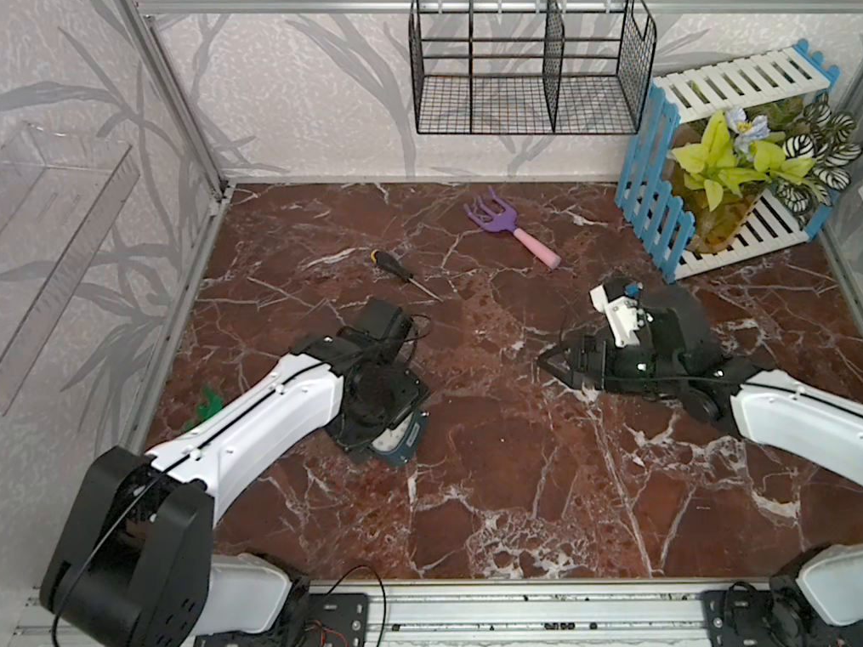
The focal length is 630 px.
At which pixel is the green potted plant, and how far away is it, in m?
(793, 153), 0.899 m
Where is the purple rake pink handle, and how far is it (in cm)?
(499, 216), 118.1 cm
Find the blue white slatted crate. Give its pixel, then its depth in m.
(651, 190), 1.053 m
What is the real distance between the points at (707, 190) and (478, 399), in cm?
45.5
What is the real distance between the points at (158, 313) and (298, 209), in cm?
29.9
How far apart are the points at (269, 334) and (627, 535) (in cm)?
61.6
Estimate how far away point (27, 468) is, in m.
0.78
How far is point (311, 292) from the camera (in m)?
1.07
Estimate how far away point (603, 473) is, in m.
0.87
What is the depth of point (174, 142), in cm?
112.5
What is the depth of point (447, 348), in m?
0.99
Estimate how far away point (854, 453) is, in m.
0.51
